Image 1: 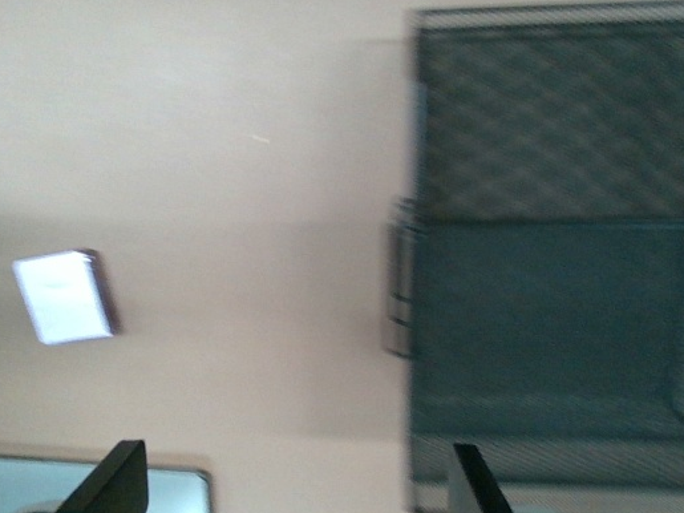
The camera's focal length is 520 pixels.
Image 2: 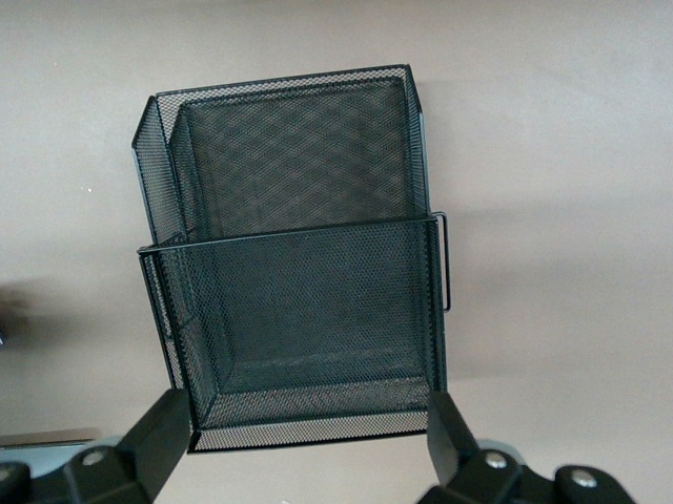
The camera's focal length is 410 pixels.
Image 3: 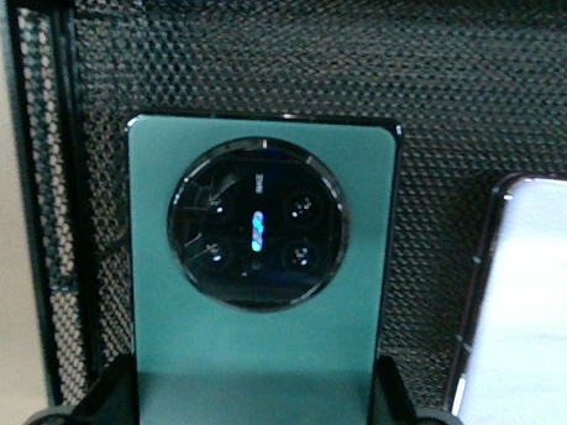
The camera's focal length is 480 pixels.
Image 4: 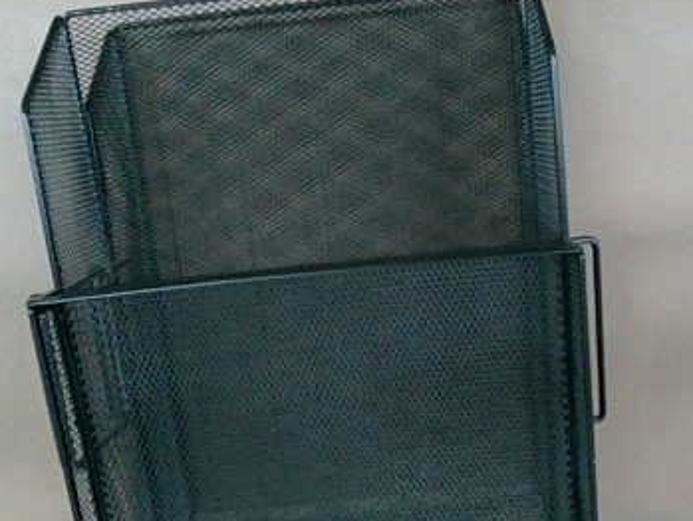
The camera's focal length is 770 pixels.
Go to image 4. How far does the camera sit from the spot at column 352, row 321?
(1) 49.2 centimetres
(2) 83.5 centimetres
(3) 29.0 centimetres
1
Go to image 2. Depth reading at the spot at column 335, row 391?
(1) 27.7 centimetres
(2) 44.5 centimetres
2
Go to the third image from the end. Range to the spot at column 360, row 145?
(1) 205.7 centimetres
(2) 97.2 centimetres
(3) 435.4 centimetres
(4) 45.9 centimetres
4
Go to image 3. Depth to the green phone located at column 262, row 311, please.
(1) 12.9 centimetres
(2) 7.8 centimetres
1
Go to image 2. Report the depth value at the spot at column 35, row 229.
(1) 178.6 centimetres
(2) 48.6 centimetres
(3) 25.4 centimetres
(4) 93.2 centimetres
2
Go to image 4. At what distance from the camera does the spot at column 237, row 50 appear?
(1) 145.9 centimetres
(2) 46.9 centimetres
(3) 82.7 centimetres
2
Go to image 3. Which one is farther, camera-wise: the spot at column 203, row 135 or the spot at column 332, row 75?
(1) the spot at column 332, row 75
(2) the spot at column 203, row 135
1
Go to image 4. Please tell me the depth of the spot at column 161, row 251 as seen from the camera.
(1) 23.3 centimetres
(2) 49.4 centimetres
2
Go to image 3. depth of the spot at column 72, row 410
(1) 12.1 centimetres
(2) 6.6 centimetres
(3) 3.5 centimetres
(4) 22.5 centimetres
1
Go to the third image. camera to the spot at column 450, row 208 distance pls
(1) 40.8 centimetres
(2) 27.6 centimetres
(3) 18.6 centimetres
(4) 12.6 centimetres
2
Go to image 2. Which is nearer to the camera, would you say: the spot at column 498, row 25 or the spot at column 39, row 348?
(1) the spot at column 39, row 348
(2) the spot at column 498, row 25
2
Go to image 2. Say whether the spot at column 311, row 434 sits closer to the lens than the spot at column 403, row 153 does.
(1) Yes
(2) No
1
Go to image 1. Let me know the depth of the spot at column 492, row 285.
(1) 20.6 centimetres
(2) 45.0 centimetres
2
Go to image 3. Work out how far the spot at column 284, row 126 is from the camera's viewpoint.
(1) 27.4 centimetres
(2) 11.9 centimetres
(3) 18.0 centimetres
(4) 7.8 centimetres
2
